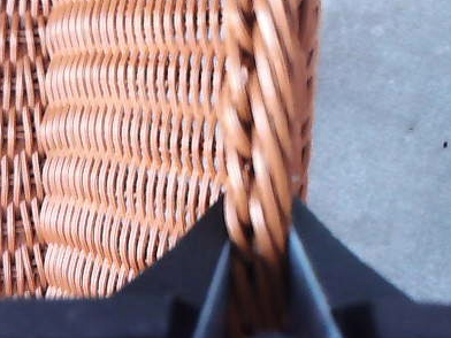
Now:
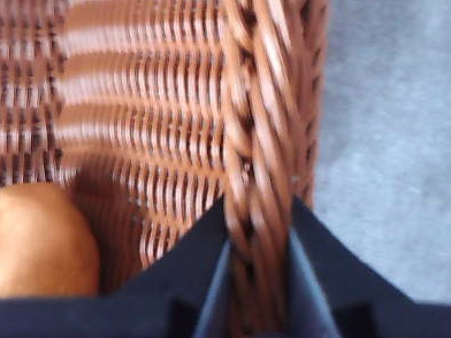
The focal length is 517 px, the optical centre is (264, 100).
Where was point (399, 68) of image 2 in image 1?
[430, 264]
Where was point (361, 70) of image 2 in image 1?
[400, 257]
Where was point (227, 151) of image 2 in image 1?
moved
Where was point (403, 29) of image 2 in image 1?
[437, 235]
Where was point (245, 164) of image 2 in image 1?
moved
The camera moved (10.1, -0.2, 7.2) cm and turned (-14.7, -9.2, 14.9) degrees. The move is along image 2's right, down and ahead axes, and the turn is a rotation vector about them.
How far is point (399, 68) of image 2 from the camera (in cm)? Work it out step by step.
Same point in image 1: (430, 264)
Lens distortion: small
Corrected for the turn = (430, 264) rotated by (14.7, 9.2, -14.9) degrees = (540, 74)
Disparity in x = 540 - 399 = 141 px
Pixels from centre = 540 - 264 = 276 px
Depth = (focal length * move right - pixels from centre * move ahead) / disparity = (517 * 10.1 - 276 * 7.2) / 141 = (5221.7 - 1987.2) / 141 = 3234.5 / 141 = 22.9 cm
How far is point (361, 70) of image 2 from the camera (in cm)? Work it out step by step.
Same point in image 1: (400, 257)
Lens distortion: small
Corrected for the turn = (400, 257) rotated by (14.7, 9.2, -14.9) degrees = (507, 75)
Disparity in x = 507 - 361 = 146 px
Pixels from centre = 507 - 264 = 243 px
Depth = (focal length * move right - pixels from centre * move ahead) / disparity = (517 * 10.1 - 243 * 7.2) / 146 = (5221.7 - 1749.6) / 146 = 3472.1 / 146 = 23.8 cm
